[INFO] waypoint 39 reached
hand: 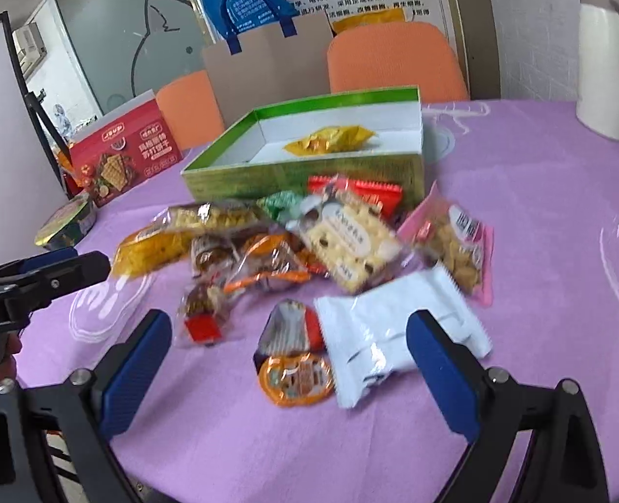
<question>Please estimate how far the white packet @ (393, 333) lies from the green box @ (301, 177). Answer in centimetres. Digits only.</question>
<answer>16.7</answer>
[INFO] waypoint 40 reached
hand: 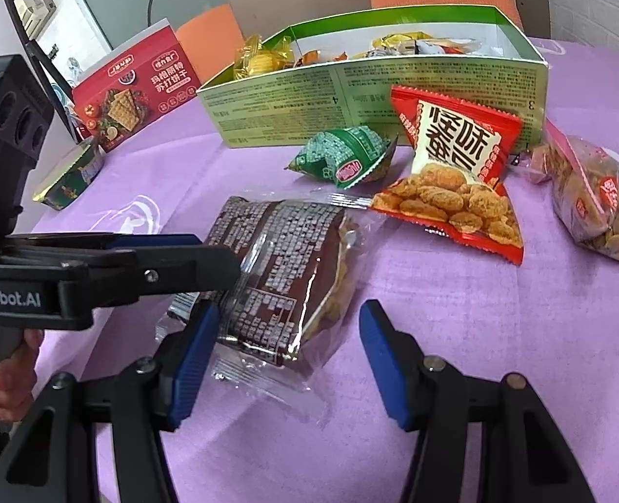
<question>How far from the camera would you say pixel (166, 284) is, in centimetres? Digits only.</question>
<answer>9.5</answer>
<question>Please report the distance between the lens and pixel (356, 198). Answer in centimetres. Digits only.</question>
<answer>16.9</answer>
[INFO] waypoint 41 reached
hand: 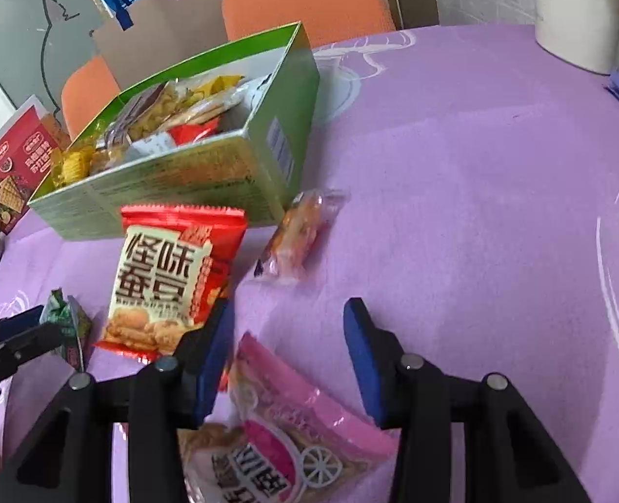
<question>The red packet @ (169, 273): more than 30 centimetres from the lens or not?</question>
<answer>No</answer>
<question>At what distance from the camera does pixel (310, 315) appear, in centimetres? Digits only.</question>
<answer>13.9</answer>
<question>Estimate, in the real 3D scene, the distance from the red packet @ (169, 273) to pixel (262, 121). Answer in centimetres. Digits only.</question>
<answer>8.9</answer>
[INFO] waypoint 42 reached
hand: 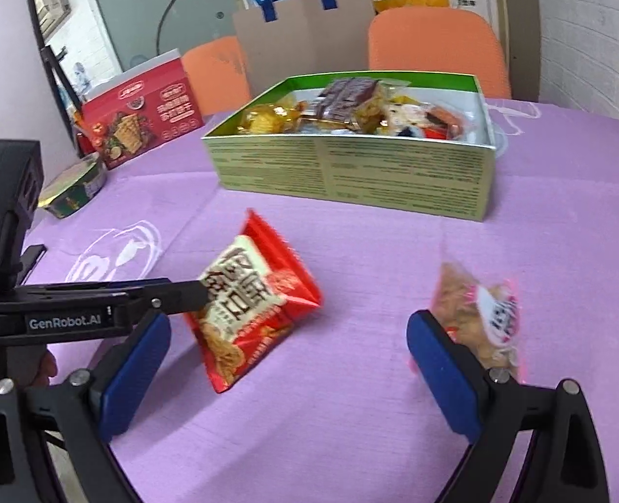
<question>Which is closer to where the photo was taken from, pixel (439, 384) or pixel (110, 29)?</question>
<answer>pixel (439, 384)</answer>
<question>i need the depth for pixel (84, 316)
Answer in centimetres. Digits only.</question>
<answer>11.9</answer>
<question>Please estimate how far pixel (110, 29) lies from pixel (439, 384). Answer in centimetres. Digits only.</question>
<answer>172.3</answer>
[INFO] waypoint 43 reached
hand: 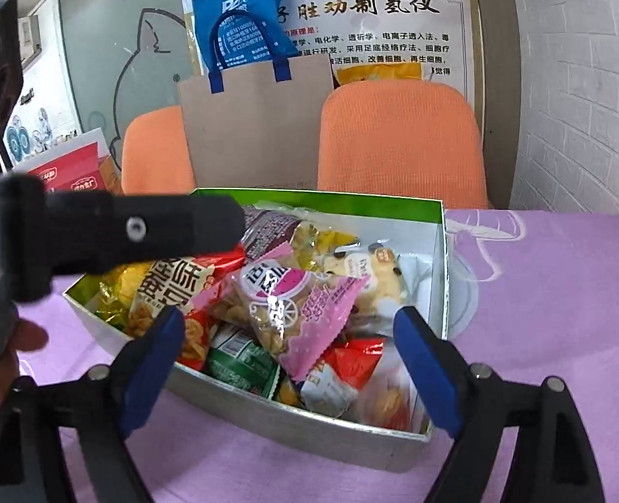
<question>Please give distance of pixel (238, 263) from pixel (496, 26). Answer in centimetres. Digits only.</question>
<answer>93.5</answer>
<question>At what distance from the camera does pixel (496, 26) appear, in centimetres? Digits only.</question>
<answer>54.3</answer>
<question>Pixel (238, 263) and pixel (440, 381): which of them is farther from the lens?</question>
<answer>pixel (238, 263)</answer>
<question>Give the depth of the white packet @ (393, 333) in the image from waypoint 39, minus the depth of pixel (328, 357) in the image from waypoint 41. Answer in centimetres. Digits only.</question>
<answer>3.2</answer>
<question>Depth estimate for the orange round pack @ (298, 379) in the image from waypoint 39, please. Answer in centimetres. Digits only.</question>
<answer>16.5</answer>
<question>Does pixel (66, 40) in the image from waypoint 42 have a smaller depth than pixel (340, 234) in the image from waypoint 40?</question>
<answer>No</answer>
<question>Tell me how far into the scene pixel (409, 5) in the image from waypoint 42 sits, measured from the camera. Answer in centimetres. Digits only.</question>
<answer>66.1</answer>
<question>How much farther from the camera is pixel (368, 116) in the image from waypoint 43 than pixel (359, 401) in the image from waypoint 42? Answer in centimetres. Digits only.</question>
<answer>38.9</answer>
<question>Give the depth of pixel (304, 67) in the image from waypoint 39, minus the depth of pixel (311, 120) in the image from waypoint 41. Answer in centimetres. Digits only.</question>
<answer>49.8</answer>
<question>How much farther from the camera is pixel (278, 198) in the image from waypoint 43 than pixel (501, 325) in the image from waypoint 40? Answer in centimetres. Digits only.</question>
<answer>18.5</answer>
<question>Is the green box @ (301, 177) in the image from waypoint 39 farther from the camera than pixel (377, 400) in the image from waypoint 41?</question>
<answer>Yes</answer>
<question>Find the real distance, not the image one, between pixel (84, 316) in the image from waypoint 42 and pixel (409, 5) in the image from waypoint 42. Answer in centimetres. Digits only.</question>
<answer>105.1</answer>
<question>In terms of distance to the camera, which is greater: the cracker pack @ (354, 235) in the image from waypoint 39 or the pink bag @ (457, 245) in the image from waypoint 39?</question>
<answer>cracker pack</answer>
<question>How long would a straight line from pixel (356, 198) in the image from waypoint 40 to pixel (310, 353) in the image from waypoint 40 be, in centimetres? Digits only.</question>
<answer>9.1</answer>
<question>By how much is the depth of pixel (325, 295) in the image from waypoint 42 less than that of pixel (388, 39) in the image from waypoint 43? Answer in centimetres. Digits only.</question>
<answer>46.7</answer>
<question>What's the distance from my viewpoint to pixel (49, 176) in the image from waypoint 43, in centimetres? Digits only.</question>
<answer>33.1</answer>
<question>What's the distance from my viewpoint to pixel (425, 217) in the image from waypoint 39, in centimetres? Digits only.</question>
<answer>19.0</answer>
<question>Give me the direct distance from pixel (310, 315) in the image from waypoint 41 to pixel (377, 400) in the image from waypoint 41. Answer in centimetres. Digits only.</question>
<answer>7.3</answer>
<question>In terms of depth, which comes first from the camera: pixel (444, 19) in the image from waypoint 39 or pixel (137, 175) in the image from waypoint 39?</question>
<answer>pixel (137, 175) in the image from waypoint 39</answer>
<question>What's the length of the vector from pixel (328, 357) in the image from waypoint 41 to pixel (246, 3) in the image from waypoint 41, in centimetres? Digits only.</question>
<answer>64.3</answer>
